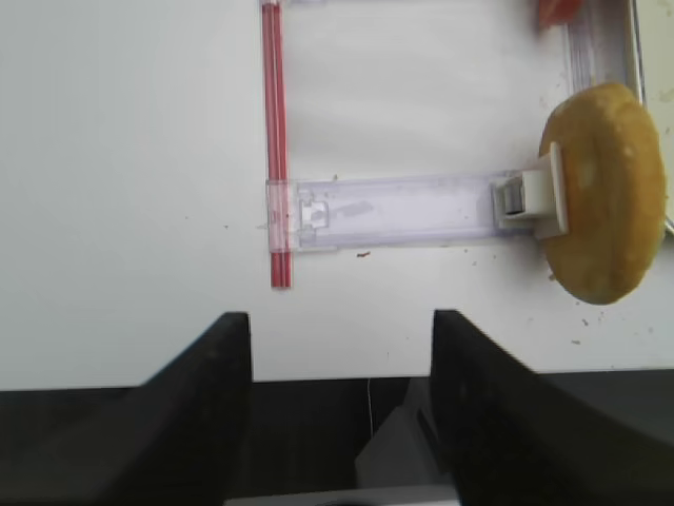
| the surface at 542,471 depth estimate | 0.061 m |
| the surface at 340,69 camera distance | 0.283 m |
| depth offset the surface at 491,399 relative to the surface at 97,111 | -0.204 m |
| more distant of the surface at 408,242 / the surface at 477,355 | the surface at 408,242 |
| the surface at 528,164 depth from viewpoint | 0.277 m |
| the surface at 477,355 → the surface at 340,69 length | 0.221 m |
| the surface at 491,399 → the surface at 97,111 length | 0.272 m |
